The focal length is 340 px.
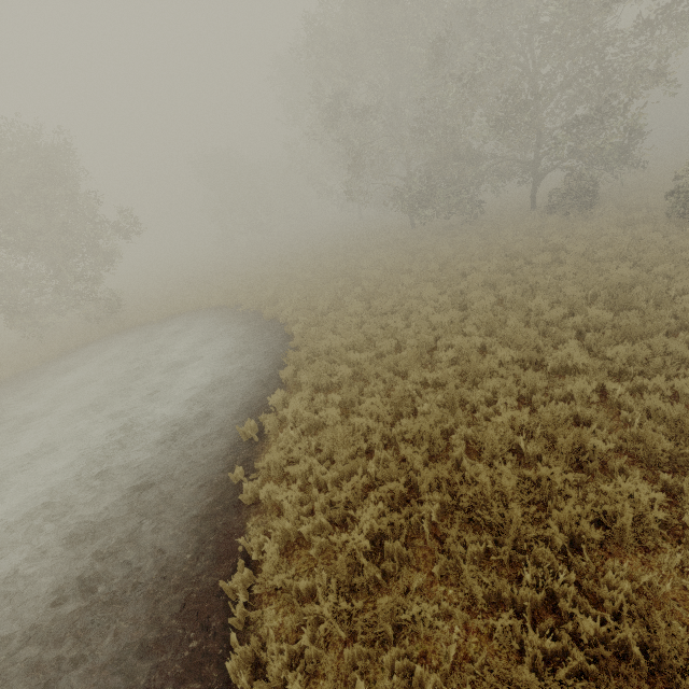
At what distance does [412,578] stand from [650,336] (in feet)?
24.8

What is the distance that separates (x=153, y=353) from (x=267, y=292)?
6235 mm

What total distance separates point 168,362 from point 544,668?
47.3 feet

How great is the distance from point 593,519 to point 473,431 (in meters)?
2.14

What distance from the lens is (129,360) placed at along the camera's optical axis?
15.6m

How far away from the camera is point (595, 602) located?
384cm

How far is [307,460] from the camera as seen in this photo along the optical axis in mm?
6406

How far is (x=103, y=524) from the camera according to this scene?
22.0 ft

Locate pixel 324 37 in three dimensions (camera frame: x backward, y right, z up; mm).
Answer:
(-22625, -1308, 20186)

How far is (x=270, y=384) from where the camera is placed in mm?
10258

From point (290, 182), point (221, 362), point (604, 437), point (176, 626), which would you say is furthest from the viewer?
point (290, 182)

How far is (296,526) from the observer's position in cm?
536

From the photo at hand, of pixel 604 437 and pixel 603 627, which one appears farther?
pixel 604 437

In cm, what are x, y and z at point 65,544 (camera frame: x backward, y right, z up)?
(-648, -525, -375)

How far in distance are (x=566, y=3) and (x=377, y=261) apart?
1293cm

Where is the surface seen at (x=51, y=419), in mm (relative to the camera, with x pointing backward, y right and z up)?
(-11797, -10046, -2562)

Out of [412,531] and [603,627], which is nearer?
[603,627]

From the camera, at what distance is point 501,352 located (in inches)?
315

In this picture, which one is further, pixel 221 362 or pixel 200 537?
pixel 221 362

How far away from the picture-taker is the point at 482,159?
24953 millimetres

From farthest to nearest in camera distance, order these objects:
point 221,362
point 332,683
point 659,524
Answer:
1. point 221,362
2. point 659,524
3. point 332,683

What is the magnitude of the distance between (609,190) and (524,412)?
25148 mm
